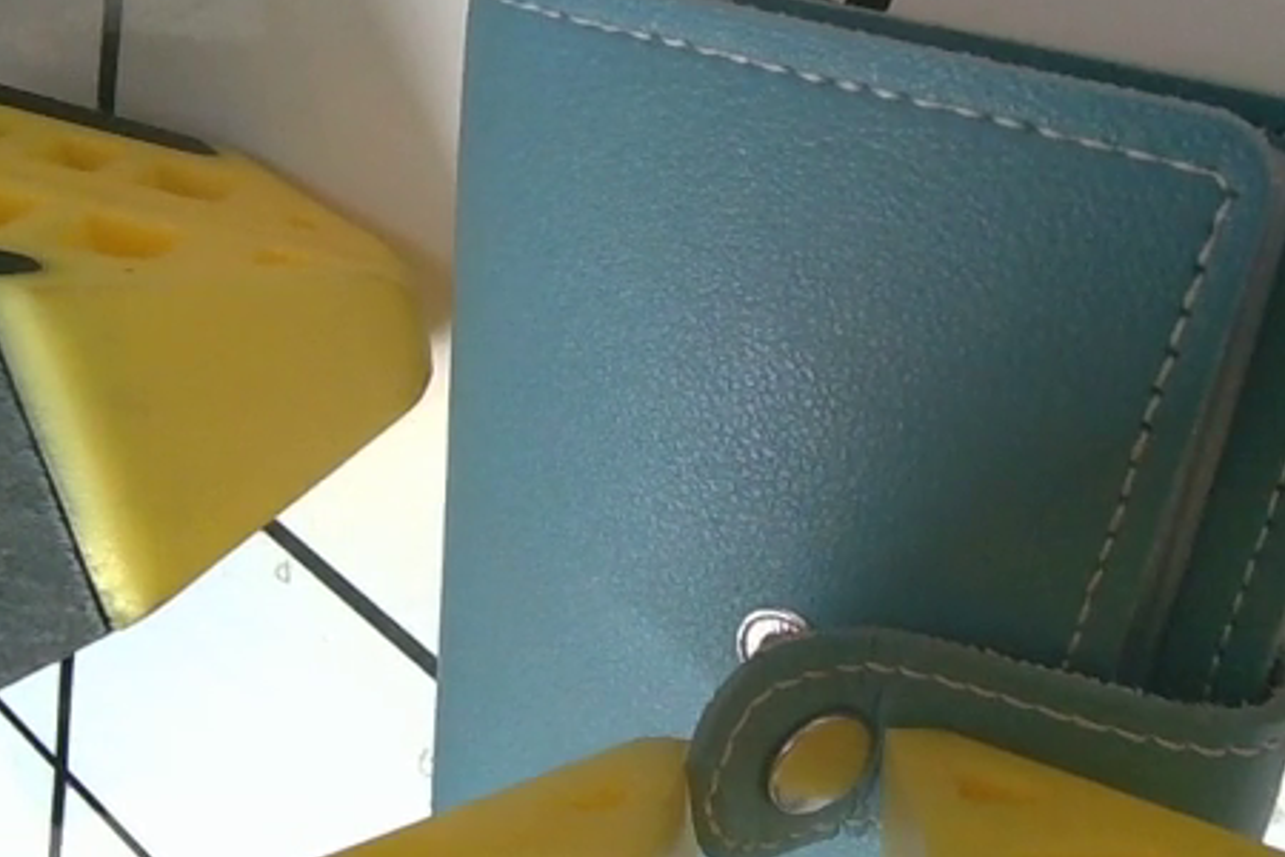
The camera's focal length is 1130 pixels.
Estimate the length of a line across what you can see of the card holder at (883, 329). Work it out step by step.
Real size: about 7.4 cm
Edge pixels: (452, 455), (1276, 628)
Size in the image = sqrt((1276 - 452)^2 + (628 - 455)^2) = 842 px
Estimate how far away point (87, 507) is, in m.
0.10
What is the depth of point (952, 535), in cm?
8.8
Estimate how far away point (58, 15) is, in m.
0.15
